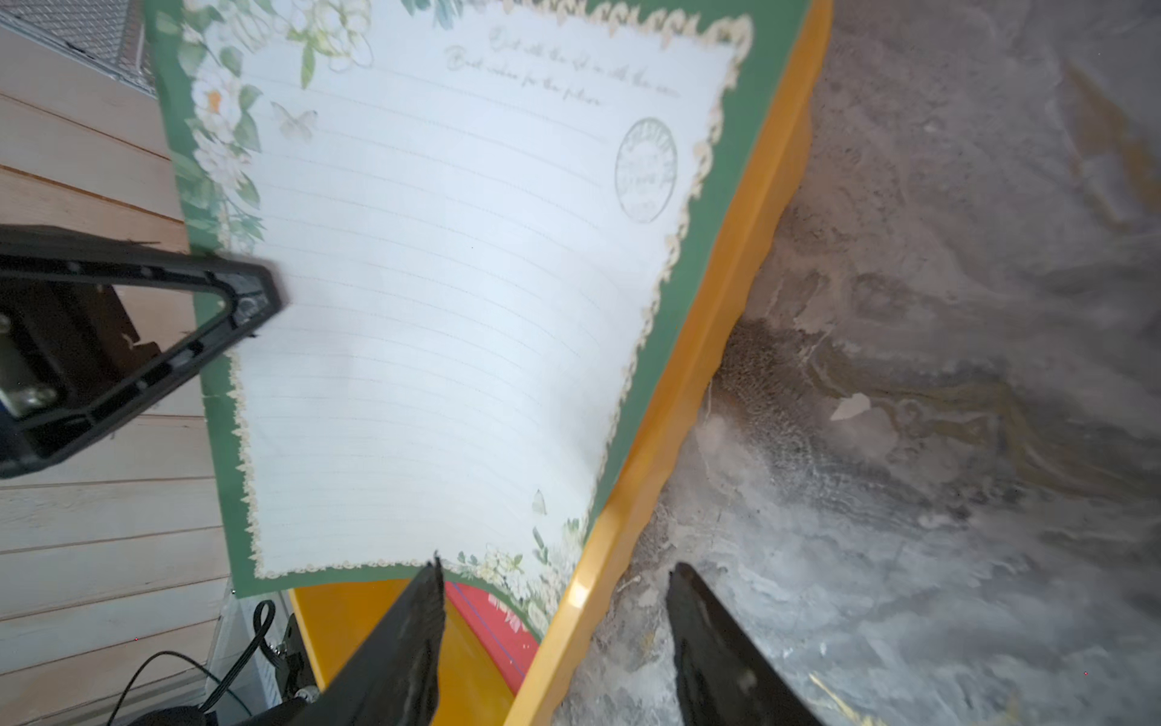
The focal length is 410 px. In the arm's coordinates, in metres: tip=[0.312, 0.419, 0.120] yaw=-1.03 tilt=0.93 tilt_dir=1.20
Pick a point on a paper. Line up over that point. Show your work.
Paper: at (461, 162)
Going straight down, the gripper lands at: (707, 533)
Error right in the picture: about -0.025 m
Error up in the picture: about 0.108 m
Picture right, in the arm's axes = (cos(yaw), sin(yaw)) = (cos(-1.03), sin(-1.03)) = (0.515, -0.857)
Picture up, in the arm's axes = (-sin(yaw), cos(yaw)) = (0.857, 0.515)
Move = error right * picture right + error up * picture up = -0.025 * (0.515, -0.857) + 0.108 * (0.857, 0.515) = (0.080, 0.077) m
Goal = tip + move = (0.312, 0.419) + (0.080, 0.077) = (0.392, 0.496) m
Length of the move = sqrt(0.080^2 + 0.077^2) = 0.111 m
Lined up to begin with (within 0.02 m)? 0.111 >= 0.02, so no
